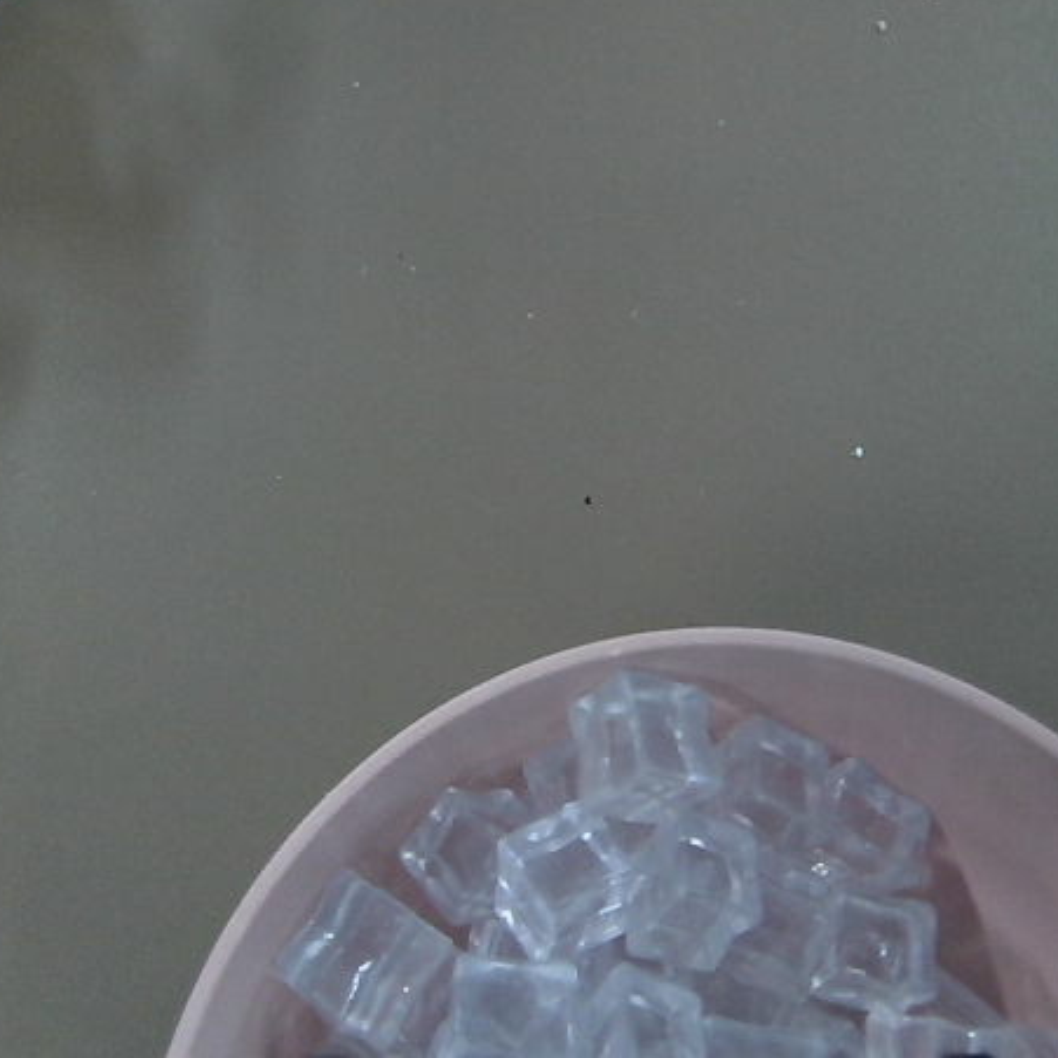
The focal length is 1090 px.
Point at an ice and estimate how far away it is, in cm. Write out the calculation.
Pixel: (369, 965)
Opposite edges: (310, 924), (437, 1017)
Size in pixels = sqrt((437 - 310)**2 + (1017 - 924)**2) = 157 px
Real size ~ 3.1 cm
Depth = focal length * real size / size in pixels = 1090 * 3.1 / 157 = 21.5 cm
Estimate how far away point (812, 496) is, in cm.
31.7
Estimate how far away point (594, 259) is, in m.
0.35
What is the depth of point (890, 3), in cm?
37.8
